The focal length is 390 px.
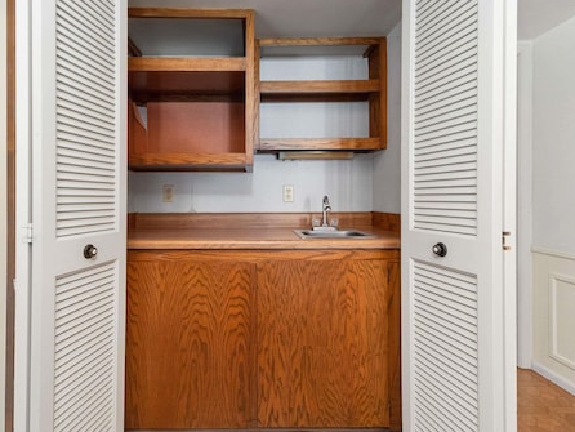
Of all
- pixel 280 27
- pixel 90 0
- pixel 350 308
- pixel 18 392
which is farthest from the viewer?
pixel 280 27

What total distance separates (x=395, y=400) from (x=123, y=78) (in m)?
1.83

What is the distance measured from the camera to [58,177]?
116 cm

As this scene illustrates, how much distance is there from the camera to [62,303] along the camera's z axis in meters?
1.19

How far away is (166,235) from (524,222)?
222 cm

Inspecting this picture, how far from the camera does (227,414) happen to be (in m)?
1.77

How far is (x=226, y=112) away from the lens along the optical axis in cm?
245

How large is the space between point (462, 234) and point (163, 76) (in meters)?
1.65

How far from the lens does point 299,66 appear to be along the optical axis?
2.48 meters

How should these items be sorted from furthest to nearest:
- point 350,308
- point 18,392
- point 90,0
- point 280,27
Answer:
point 280,27, point 350,308, point 90,0, point 18,392

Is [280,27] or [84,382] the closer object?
[84,382]

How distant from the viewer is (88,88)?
50.9 inches

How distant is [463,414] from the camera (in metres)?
1.32

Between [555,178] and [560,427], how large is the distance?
134 centimetres

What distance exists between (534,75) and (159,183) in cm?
245

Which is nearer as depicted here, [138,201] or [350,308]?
[350,308]

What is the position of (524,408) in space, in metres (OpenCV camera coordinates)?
(1.23, 1.01, 2.16)

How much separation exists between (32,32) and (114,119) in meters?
0.43

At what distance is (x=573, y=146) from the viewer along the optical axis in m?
2.30

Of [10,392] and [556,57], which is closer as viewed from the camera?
[10,392]

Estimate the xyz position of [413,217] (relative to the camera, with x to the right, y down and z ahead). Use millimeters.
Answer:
(486, 4, 1570)

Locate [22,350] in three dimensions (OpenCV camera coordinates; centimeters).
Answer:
(-76, 38, 107)

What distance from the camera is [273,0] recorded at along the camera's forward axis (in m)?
1.92
